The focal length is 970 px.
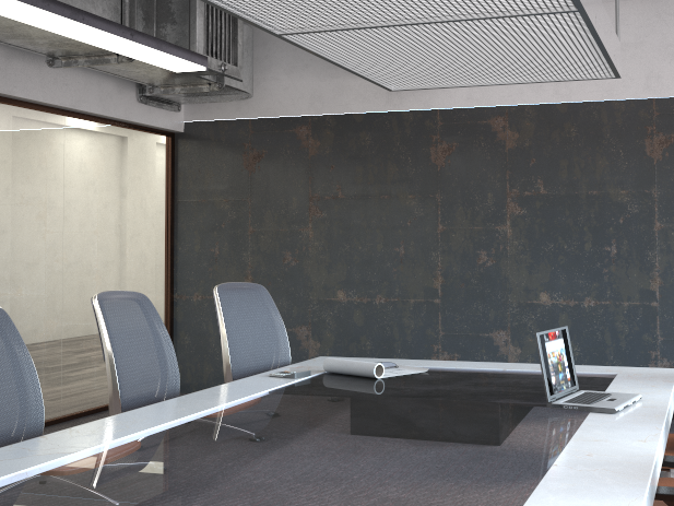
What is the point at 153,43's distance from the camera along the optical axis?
5.46 m

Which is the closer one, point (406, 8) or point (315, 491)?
point (315, 491)

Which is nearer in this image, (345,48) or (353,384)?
(353,384)

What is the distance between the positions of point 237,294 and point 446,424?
2113 millimetres

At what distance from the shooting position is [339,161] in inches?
339

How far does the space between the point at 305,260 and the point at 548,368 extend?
5.20 metres

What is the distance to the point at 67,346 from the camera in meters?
7.80

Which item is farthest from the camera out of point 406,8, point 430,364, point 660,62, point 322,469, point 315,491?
point 660,62

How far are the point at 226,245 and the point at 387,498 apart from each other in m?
6.79

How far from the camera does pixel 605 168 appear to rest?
7763 millimetres

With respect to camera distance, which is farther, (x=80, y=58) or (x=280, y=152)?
(x=280, y=152)

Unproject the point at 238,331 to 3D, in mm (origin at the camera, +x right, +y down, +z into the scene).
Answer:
(-508, 406, 5100)

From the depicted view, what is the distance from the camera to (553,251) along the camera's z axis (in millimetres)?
7926

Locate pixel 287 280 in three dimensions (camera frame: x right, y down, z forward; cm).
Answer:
(-44, 24, 880)

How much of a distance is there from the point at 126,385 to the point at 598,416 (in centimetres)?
193

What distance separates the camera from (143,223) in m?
8.80

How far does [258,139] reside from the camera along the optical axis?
29.2ft

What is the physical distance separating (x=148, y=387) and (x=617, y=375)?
213cm

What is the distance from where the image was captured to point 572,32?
14.0 feet

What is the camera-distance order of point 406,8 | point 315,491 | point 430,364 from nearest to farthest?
point 315,491, point 406,8, point 430,364

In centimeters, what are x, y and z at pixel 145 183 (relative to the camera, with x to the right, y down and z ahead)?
(-172, -63, 882)

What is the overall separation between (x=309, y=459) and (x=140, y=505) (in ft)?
1.99

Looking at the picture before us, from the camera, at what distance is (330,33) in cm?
432
